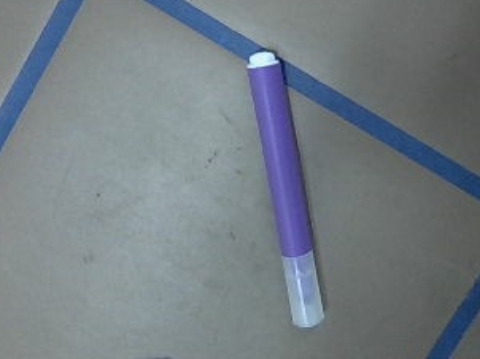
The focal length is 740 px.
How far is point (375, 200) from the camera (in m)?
0.361
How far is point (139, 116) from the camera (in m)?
0.357
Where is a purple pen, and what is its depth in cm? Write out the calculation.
Position in the image: (270, 96)
Opposite edges: (262, 51), (311, 326)
Span in the image = sqrt((311 - 262)**2 + (326 - 51)**2) = 279 px
Real span ~ 13.6 cm
Depth = focal length * real span / span in the image = 740 * 13.6 / 279 = 36.1 cm
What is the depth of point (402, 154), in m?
0.359
